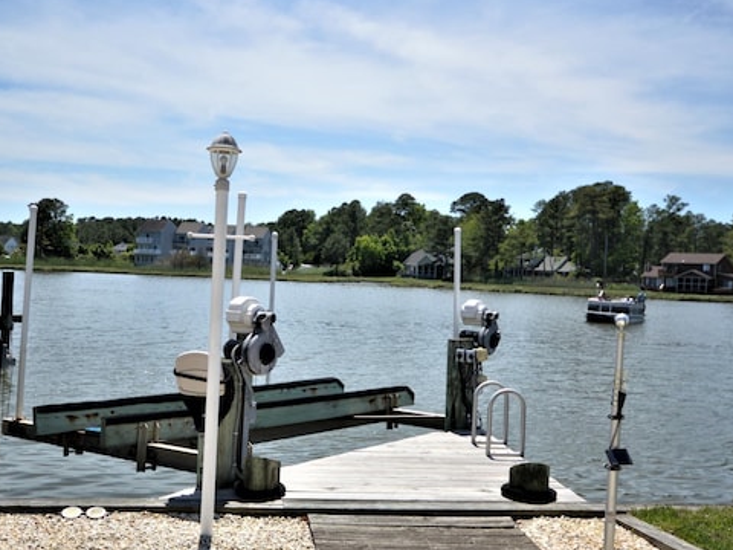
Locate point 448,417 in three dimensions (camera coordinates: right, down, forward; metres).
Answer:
(1.03, 1.81, 10.53)

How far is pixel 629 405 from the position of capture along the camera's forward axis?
841 inches

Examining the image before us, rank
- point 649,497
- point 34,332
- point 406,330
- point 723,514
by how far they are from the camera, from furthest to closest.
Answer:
point 406,330 → point 34,332 → point 649,497 → point 723,514

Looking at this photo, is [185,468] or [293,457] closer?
[185,468]

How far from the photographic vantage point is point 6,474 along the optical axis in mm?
10608

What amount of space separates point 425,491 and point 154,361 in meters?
19.3

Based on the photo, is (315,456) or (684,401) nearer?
(315,456)

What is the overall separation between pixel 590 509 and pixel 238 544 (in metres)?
2.96

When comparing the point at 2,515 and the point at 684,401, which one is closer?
the point at 2,515

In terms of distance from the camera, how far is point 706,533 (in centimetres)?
661

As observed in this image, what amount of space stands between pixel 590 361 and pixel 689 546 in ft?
88.3

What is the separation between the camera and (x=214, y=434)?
19.6 ft

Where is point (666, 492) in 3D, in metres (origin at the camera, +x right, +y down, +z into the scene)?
(4.32, 3.14, 12.07)

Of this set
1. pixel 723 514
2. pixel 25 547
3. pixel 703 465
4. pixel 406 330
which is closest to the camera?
pixel 25 547

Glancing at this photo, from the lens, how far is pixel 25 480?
1036cm

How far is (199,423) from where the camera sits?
23.8 ft

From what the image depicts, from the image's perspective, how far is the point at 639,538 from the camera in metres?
6.30

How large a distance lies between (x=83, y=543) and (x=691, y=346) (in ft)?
131

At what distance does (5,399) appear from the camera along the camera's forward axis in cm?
1784

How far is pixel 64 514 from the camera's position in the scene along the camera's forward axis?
6.16 meters

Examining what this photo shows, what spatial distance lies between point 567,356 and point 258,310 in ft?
92.7

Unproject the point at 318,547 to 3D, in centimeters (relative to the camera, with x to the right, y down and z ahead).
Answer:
(-33, 186, 563)

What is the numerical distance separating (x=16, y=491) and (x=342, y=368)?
1636 centimetres
